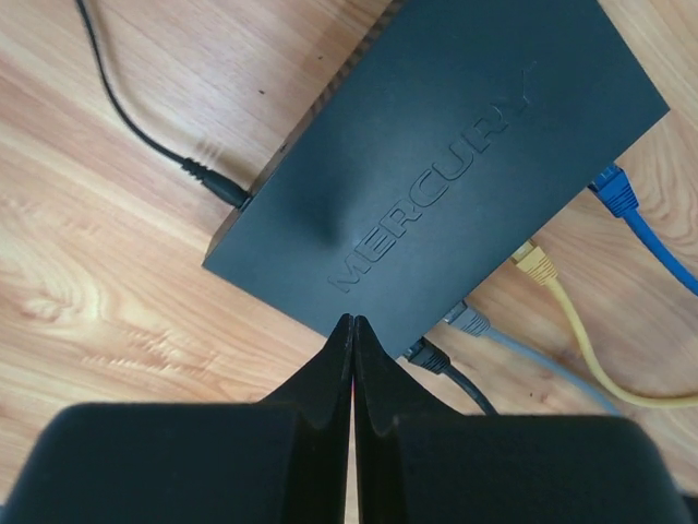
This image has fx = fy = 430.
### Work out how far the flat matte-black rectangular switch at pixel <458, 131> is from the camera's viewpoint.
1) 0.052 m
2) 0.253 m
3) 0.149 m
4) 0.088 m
3)

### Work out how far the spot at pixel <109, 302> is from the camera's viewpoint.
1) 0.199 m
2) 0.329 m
1)

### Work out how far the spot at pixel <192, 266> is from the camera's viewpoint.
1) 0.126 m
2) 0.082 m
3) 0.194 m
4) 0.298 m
3)

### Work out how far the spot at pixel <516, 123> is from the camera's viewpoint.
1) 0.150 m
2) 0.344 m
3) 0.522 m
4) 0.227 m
1)

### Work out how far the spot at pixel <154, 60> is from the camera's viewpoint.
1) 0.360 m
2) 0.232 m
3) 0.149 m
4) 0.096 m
3)

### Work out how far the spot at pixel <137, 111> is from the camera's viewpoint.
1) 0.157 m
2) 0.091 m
1)

